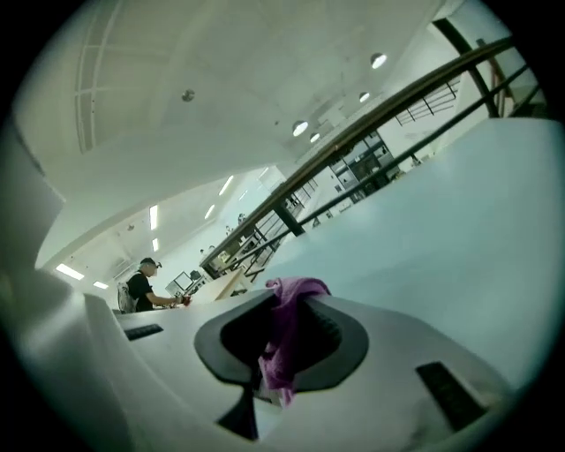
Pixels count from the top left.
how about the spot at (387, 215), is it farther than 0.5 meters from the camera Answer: No.
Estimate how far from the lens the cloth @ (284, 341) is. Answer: 0.09 meters.
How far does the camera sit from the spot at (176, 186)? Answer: 1.73 meters.
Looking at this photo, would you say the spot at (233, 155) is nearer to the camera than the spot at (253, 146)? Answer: Yes.
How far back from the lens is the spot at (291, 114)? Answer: 3.53 meters.
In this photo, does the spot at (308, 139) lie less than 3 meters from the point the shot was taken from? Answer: No.
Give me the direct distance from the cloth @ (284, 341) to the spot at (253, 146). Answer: 4.38 meters.
